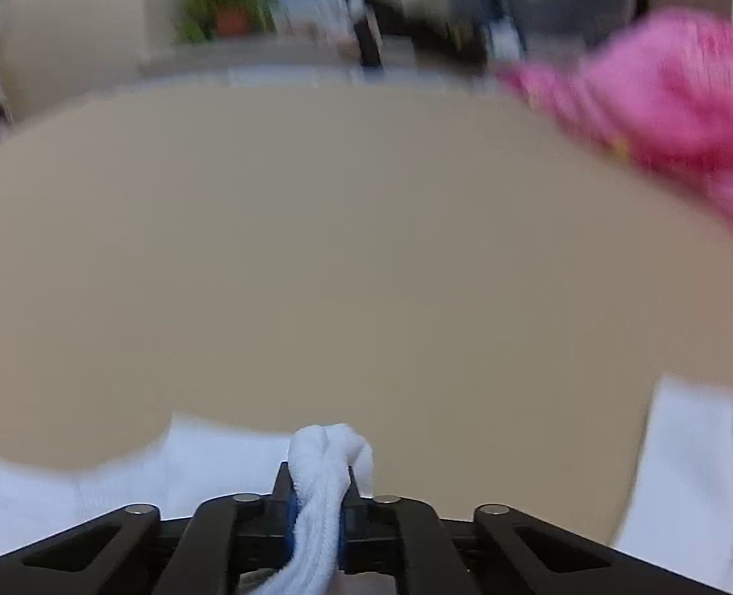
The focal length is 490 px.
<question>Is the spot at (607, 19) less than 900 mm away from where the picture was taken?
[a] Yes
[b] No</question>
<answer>b</answer>
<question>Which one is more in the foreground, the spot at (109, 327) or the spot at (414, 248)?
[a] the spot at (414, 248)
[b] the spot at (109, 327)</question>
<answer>b</answer>
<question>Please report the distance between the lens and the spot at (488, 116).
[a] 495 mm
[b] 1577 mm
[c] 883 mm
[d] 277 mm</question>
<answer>c</answer>
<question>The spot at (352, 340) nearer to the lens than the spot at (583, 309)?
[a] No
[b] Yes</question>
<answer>b</answer>
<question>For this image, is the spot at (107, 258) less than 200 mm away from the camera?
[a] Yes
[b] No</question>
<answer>b</answer>
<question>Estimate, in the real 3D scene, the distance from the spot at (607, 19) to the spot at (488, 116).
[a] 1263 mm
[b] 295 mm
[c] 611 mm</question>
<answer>a</answer>
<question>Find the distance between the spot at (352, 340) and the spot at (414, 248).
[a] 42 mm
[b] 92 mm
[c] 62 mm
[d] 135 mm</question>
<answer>d</answer>
